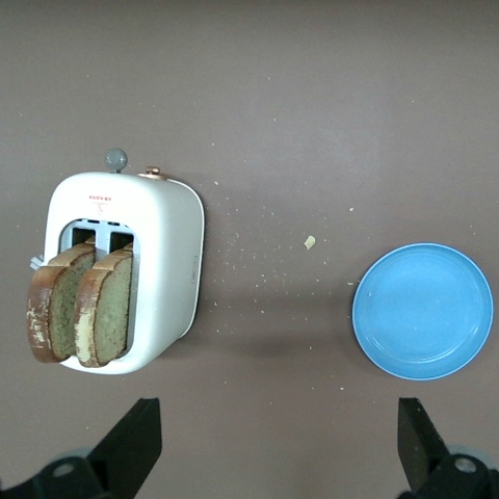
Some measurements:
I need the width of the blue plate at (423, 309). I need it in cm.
Maybe 19.6 centimetres.
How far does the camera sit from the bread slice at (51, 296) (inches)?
Its depth is about 14.3 inches.
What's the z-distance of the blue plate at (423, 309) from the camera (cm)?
Estimated at 58.2 centimetres.
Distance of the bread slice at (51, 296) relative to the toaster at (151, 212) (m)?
roughly 0.122 metres
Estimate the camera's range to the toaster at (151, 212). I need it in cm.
The depth is 42.0 centimetres.
